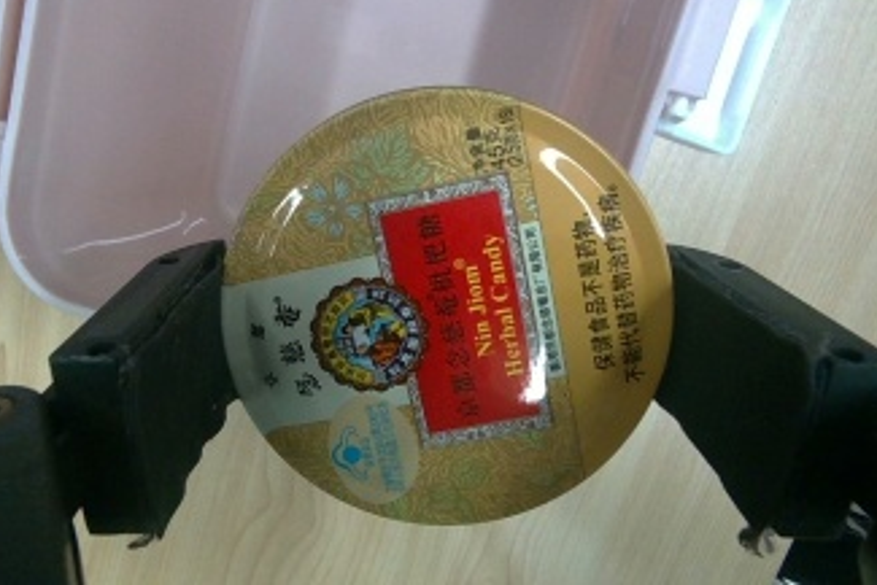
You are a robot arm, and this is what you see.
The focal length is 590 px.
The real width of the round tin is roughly 7 centimeters.
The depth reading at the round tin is 9 centimeters.
